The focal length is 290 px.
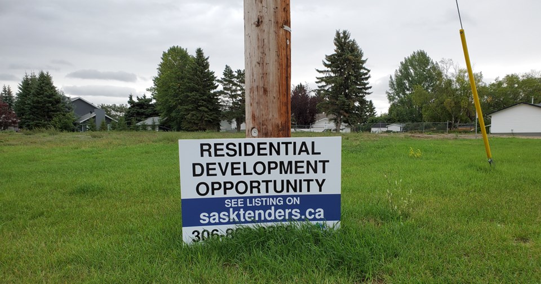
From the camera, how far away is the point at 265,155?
288cm

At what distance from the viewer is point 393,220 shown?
340 cm

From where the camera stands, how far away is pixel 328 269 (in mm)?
2369

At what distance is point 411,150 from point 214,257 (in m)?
8.68

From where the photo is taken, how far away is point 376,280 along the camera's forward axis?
224 centimetres

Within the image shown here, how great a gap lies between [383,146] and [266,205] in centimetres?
1033

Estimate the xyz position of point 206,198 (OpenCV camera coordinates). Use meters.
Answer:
(-0.62, 0.55, 2.84)

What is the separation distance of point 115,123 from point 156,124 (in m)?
8.69

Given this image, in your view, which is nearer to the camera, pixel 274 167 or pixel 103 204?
pixel 274 167

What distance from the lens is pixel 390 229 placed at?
305 centimetres

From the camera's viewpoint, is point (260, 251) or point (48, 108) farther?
point (48, 108)

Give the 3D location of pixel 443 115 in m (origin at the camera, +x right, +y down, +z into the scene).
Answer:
(26.95, -4.16, 45.59)

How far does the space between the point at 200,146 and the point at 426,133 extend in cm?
3628

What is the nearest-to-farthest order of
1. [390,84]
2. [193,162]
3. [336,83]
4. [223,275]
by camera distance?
[223,275], [193,162], [336,83], [390,84]

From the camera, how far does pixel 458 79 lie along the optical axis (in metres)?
41.7

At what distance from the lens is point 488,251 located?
2.65 m

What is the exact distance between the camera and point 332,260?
2.45 m

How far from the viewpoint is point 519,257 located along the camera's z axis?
2521 millimetres

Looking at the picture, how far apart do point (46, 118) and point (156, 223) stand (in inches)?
1952

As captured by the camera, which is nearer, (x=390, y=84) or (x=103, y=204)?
(x=103, y=204)

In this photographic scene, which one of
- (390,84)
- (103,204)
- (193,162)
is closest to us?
(193,162)

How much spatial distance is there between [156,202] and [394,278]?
12.1ft

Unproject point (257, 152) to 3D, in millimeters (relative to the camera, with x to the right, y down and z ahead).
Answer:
(-124, 108, 2871)
